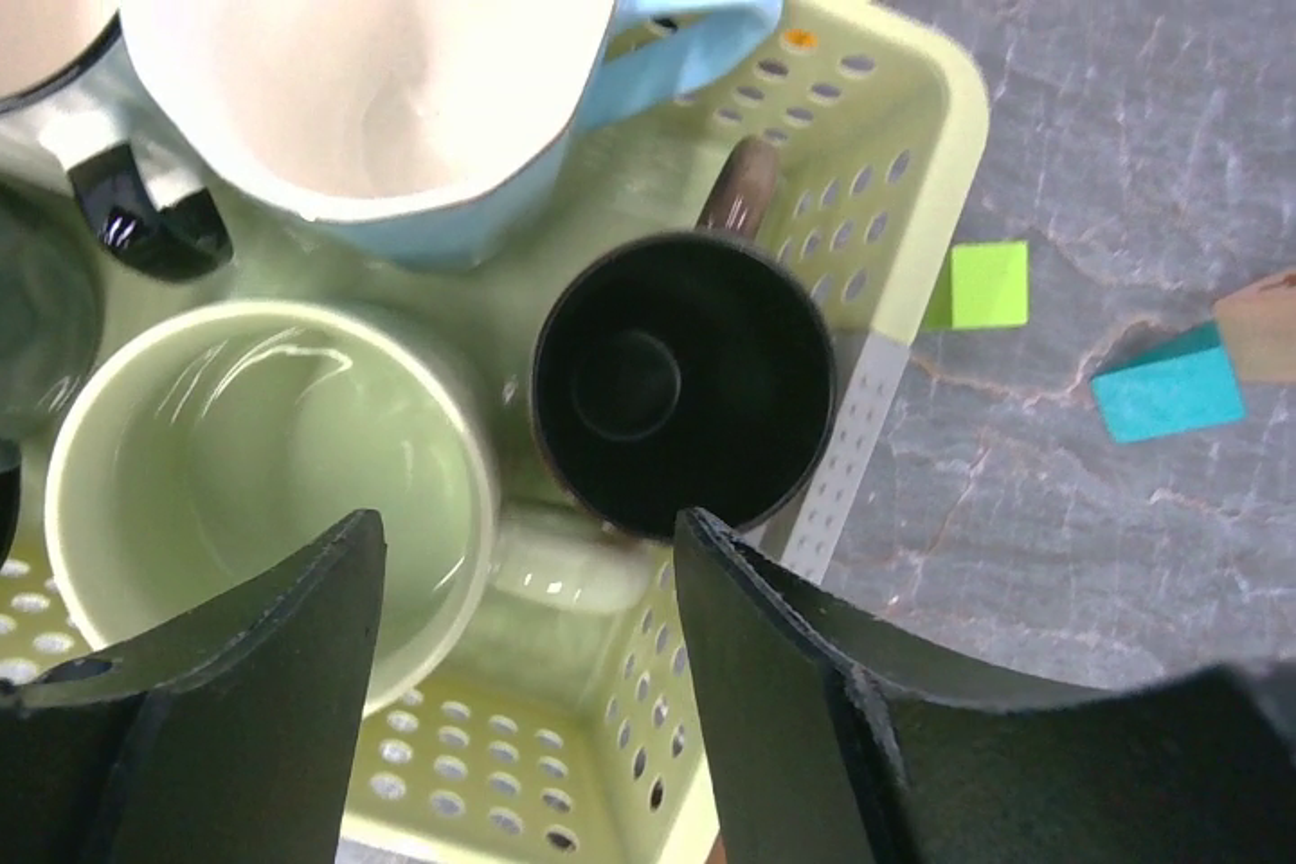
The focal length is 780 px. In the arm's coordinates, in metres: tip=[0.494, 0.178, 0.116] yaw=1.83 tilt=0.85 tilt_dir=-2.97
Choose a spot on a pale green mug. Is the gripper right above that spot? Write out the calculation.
Pale green mug: pixel (278, 414)
Where the gripper would land: (500, 473)
Error right in the image ≈ -0.070 m
Error up in the image ≈ 0.018 m
Image right, in the arm's axes = (cos(yaw), sin(yaw)) = (cos(1.83), sin(1.83)) = (-0.256, 0.967)
Image up, in the arm's axes = (-sin(yaw), cos(yaw)) = (-0.967, -0.256)
Move = error right × image right + error up × image up = -0.070 × (-0.256, 0.967) + 0.018 × (-0.967, -0.256) = (0.001, -0.072) m
Goal = tip + move = (0.494, 0.178) + (0.001, -0.072) = (0.495, 0.106) m
Length of the move = √(0.001² + (-0.072)²) = 0.072 m
Lined up (within 0.02 m)? 0.072 ≥ 0.02, so no
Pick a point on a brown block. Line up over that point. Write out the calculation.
Brown block: pixel (1257, 315)
Where the gripper would land: (500, 473)
Error right in the image ≈ 0.245 m
Error up in the image ≈ 0.050 m
Image right, in the arm's axes = (cos(yaw), sin(yaw)) = (cos(1.83), sin(1.83)) = (-0.256, 0.967)
Image up, in the arm's axes = (-sin(yaw), cos(yaw)) = (-0.967, -0.256)
Move = error right × image right + error up × image up = 0.245 × (-0.256, 0.967) + 0.050 × (-0.967, -0.256) = (-0.111, 0.224) m
Goal = tip + move = (0.494, 0.178) + (-0.111, 0.224) = (0.383, 0.402) m
Length of the move = √((-0.111)² + 0.224²) = 0.250 m
Lined up to begin with (within 0.02 m)? 0.250 ≥ 0.02, so no
